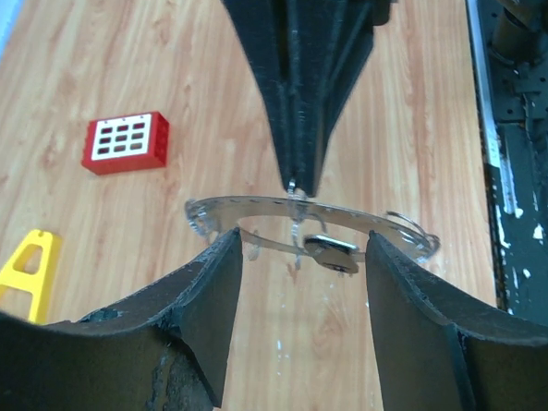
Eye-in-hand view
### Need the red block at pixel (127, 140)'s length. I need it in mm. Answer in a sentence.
It comes to about 104 mm.

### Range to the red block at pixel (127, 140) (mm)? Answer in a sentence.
The depth is 487 mm.

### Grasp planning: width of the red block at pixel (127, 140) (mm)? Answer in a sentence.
I'd say 68 mm.

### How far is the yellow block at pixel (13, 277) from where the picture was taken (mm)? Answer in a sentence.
I'd say 464 mm.

